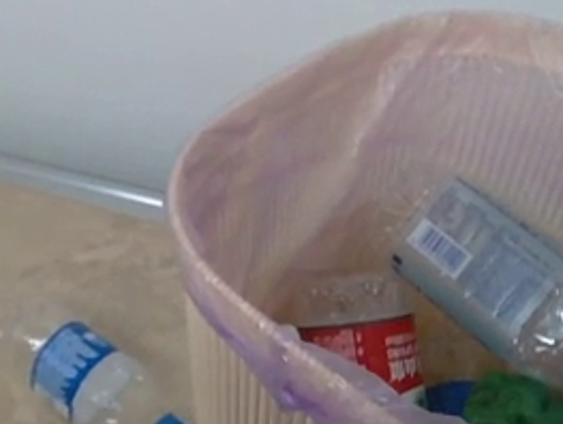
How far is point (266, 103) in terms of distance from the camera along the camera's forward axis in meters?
0.370

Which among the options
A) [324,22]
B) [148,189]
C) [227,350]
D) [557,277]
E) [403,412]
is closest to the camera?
[403,412]

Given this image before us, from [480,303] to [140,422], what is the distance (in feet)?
0.841

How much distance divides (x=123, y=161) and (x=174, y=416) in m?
0.367

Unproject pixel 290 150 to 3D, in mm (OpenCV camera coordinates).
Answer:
(3, -28, 391)

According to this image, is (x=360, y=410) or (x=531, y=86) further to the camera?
(x=531, y=86)

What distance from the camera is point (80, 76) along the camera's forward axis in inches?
31.45

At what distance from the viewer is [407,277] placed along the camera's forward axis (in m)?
0.437

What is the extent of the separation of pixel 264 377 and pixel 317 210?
0.167m

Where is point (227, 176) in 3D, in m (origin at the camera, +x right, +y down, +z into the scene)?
(-0.023, -0.015, 0.355)

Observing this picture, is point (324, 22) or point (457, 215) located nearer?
point (457, 215)

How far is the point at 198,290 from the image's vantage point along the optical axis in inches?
11.45

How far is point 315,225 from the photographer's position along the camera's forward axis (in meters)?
0.430

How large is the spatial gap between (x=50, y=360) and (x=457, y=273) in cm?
28.7

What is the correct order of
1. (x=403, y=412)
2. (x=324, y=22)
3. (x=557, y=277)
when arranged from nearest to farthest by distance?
(x=403, y=412), (x=557, y=277), (x=324, y=22)

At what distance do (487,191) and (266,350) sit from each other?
0.709ft

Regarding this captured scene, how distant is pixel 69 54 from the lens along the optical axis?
78.7 cm

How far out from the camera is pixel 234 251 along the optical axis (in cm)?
38.2

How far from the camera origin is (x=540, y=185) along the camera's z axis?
1.405ft

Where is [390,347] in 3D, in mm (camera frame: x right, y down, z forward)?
(53, 68, 426)

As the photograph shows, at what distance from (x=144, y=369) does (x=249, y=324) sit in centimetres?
37.4

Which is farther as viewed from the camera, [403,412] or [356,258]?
[356,258]

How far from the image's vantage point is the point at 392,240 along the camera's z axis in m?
0.446
